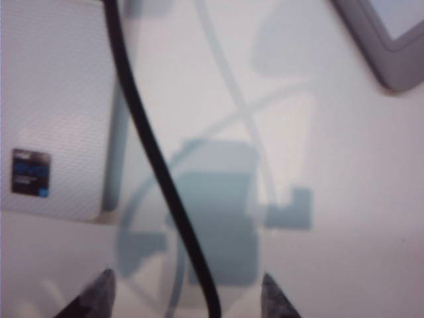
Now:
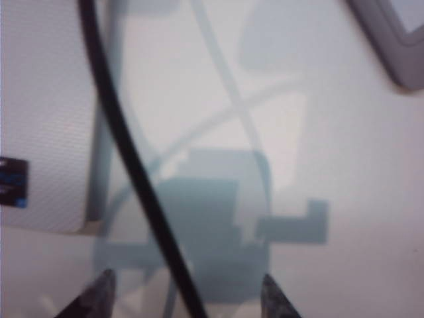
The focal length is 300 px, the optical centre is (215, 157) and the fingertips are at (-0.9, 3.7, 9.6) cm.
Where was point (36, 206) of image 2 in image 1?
[57, 196]
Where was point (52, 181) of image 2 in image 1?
[72, 173]
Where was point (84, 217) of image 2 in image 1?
[100, 207]
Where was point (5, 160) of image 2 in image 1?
[29, 153]
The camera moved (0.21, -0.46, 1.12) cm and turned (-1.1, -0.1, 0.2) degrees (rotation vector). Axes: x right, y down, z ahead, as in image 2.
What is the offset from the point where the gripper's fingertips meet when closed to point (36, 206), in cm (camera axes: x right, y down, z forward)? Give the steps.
Same point in image 1: (57, 196)
Lens distortion: small
Without the rotation = (57, 196) rotated by (1.1, 0.1, -0.2) degrees = (58, 191)
Parallax in x = 58 - 36 = 22 px
Pixels from centre = 58 - 215 = -157 px
Depth = (focal length × move right - pixels from centre × move ahead) / parallax = (300 × 0.21 - (-157) × 1.12) / 22 = (63 - (-175.84)) / 22 = 238.84 / 22 = 10.9 cm
Right of the camera = (x - centre x) × depth / focal length = (36 - 215) × 10.9 / 300 = -6.5 cm
Down from the camera = (y - centre y) × depth / focal length = (206 - 157) × 10.9 / 300 = 1.8 cm
Offset = (right, down, depth) - fingertips = (-6.5, 1.8, 10.9) - (-0.9, 3.7, 9.6) = (-5.6, -1.9, 1.3) cm
Is that point where the fingertips would close? no
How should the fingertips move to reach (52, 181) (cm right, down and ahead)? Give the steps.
Same point in image 1: (72, 173)
Lens distortion: small
Without the rotation = (72, 173) rotated by (1.1, 0.1, -0.2) degrees = (73, 168)
Parallax in x = 73 - 52 = 21 px
Pixels from centre = 73 - 215 = -142 px
Depth = (focal length × move right - pixels from centre × move ahead) / parallax = (300 × 0.21 - (-142) × 1.12) / 21 = (63 - (-159.04)) / 21 = 222.04 / 21 = 10.6 cm
Right of the camera = (x - centre x) × depth / focal length = (52 - 215) × 10.6 / 300 = -5.8 cm
Down from the camera = (y - centre y) × depth / focal length = (181 - 157) × 10.6 / 300 = 0.8 cm
Offset = (right, down, depth) - fingertips = (-5.8, 0.8, 10.6) - (-0.9, 3.7, 9.6) = (-4.9, -2.9, 1.0) cm
Is that point where the fingertips would close? no
